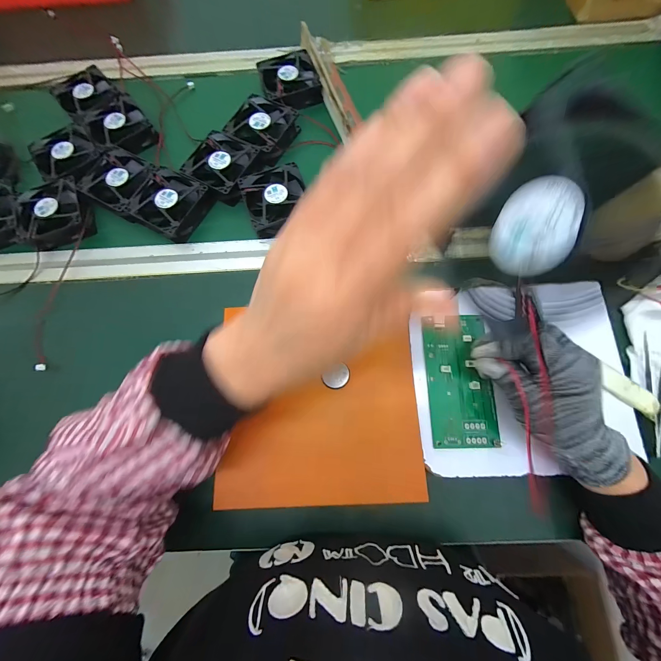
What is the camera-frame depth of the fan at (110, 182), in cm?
37.2
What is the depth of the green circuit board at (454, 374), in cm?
28.8
